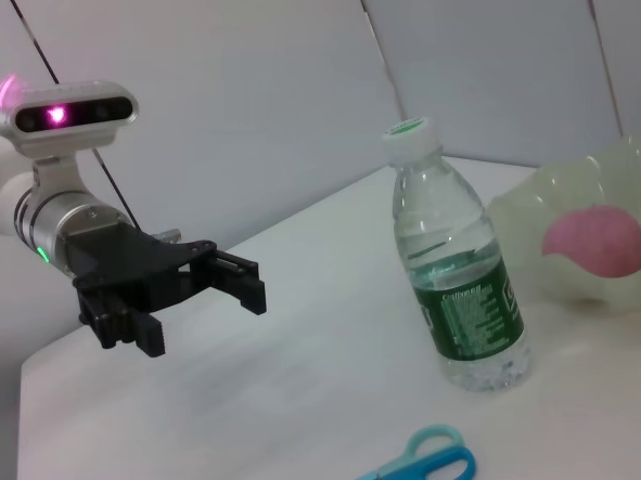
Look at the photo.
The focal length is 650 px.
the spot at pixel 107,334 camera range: 35.4 cm
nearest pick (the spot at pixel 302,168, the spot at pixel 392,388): the spot at pixel 392,388
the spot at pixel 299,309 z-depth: 64.5 cm
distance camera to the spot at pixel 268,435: 47.8 cm
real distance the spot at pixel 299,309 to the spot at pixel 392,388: 19.3 cm
